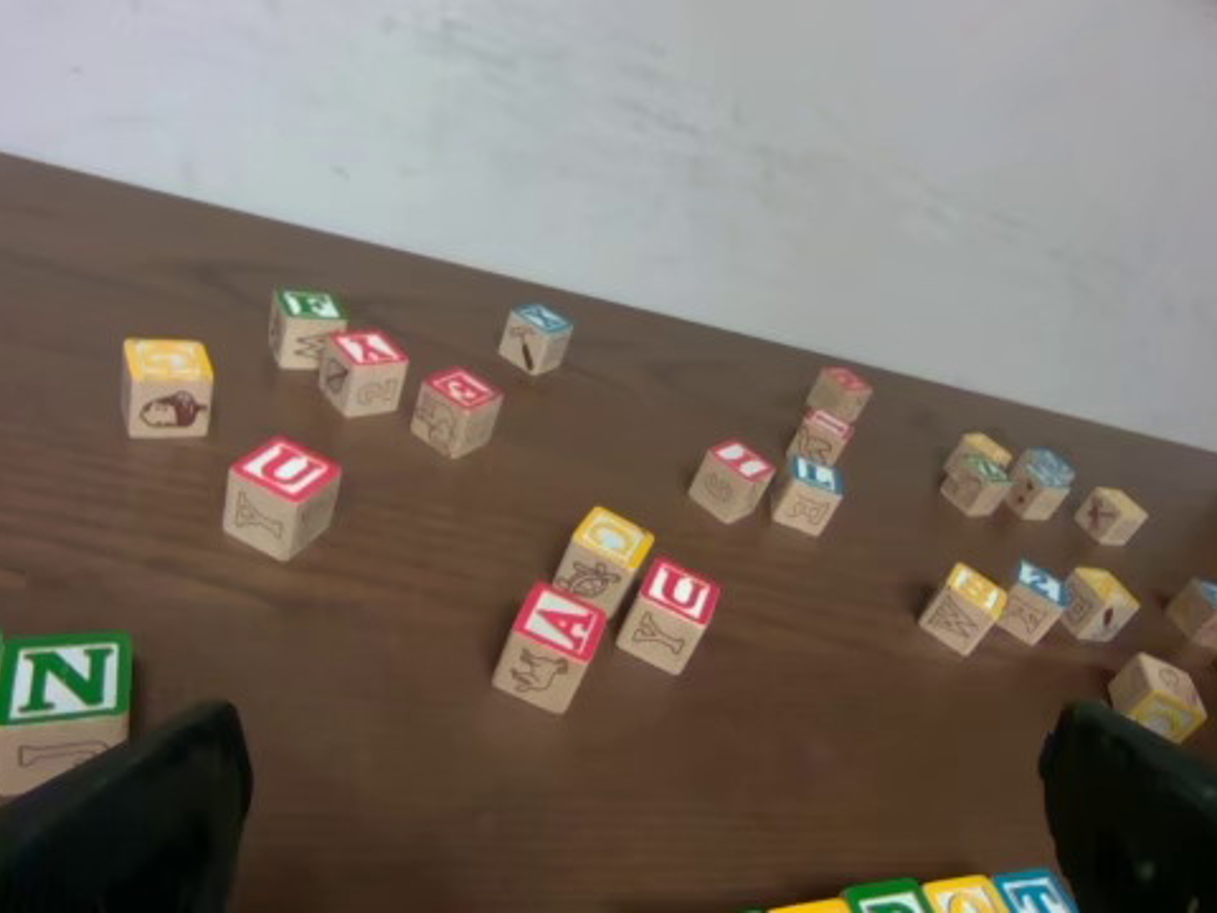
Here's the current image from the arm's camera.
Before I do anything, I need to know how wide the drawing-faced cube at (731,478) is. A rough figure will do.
4 centimeters
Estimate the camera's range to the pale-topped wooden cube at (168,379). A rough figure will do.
33 centimeters
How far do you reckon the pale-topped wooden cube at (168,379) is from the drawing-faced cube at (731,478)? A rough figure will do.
27 centimeters
